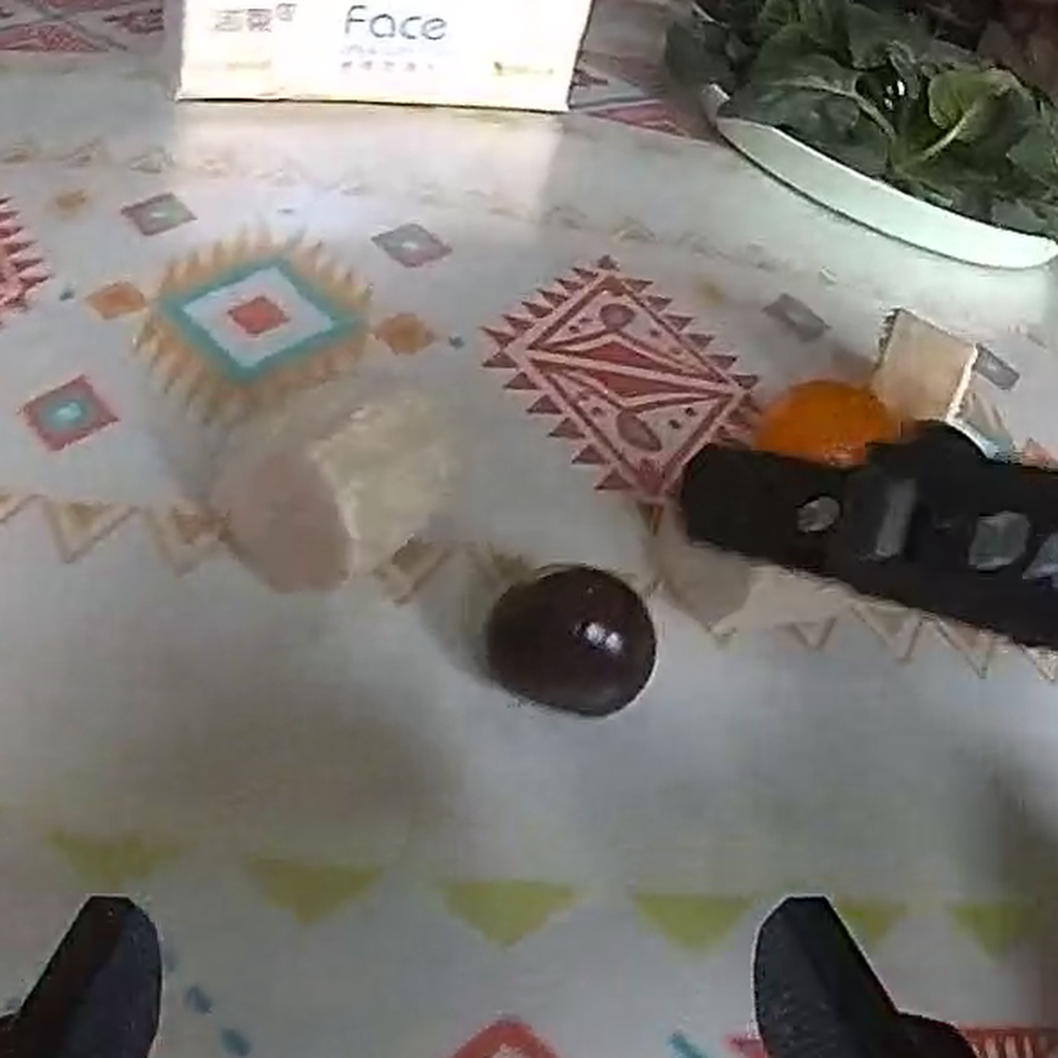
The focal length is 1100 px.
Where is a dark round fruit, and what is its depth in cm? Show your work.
Location: (569, 635)
Edges: (489, 615), (655, 661)
Apparent size = √((655 − 489)² + (661 − 615)²) = 172 px
Actual size ≈ 2.9 cm
Depth = focal length × actual size ÷ apparent size = 1100 × 2.9 ÷ 172 = 18.5 cm
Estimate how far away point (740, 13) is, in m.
0.399
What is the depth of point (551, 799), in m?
0.184
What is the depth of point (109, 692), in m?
0.182
